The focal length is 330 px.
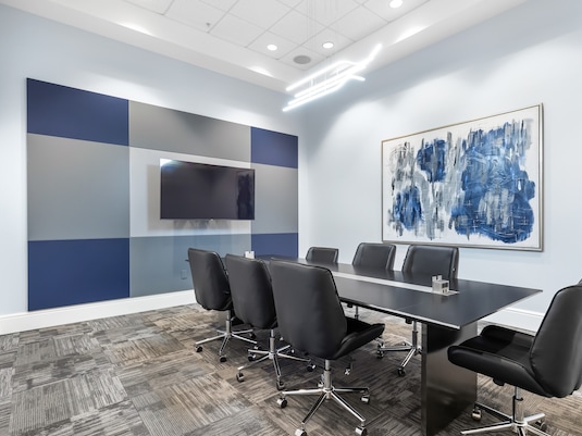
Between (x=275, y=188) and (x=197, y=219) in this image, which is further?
(x=275, y=188)

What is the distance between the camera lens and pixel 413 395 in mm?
2310

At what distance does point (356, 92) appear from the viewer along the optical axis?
18.5 ft

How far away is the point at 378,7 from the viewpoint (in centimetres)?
416

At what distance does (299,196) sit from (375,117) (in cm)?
213

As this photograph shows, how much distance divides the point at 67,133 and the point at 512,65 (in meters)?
5.45

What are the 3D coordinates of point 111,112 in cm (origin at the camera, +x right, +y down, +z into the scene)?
(-240, -142, 455)

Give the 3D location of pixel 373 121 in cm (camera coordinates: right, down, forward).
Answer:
(137, -159, 530)

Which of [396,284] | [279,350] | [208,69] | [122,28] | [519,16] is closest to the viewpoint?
[396,284]

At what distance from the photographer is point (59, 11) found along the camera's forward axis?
4011mm

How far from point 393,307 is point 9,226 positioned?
14.2ft

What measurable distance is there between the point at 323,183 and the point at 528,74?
3.52 m

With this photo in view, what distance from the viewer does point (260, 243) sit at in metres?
5.98

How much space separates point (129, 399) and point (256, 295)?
1.14 m

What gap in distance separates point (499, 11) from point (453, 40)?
58 cm

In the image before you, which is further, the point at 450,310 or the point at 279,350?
the point at 279,350

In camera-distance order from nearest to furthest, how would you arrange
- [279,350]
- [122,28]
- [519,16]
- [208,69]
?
1. [279,350]
2. [519,16]
3. [122,28]
4. [208,69]

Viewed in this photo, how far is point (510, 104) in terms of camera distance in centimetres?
371

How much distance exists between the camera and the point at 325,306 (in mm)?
1865

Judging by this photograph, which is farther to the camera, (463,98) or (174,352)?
(463,98)

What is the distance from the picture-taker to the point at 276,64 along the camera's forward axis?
223 inches

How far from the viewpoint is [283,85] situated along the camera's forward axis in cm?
593

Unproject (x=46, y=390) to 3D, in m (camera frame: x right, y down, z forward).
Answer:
(-1.83, 1.30, 2.54)
